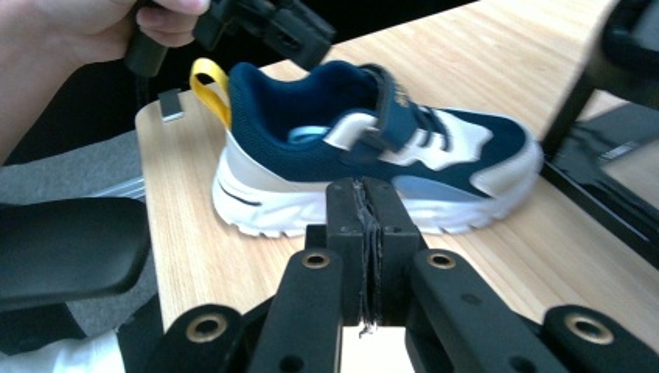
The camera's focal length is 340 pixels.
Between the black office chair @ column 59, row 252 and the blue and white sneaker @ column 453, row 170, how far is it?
29.9 centimeters

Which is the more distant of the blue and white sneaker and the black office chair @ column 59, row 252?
The black office chair

